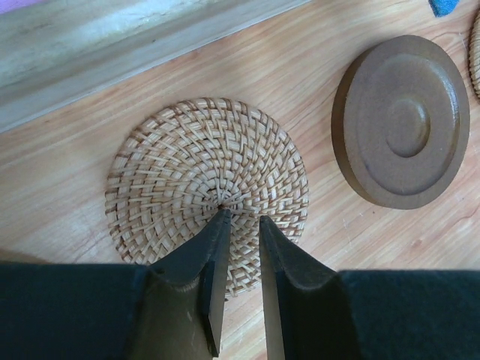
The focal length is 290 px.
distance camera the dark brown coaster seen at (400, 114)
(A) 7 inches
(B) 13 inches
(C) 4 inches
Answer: A
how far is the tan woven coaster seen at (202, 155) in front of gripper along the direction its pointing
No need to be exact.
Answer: 1 inch
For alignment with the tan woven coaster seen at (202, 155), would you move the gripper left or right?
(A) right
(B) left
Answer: B
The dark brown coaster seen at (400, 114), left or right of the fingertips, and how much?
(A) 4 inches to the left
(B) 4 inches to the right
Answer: B
